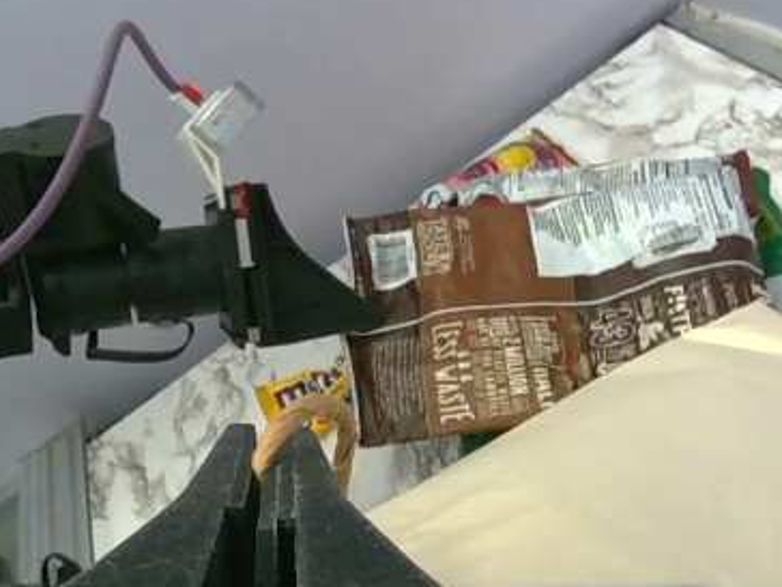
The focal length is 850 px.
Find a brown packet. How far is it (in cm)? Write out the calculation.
Pixel: (514, 302)
Endpoints: (364, 333), (761, 275)
Size in pixels = sqrt((761 - 364)**2 + (333 - 275)**2) = 401 px
Real size ~ 23.5 cm
Depth = focal length * real size / size in pixels = 850 * 23.5 / 401 = 49.8 cm
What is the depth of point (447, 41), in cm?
76.4
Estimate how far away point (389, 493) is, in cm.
62.4
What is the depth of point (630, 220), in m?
0.538
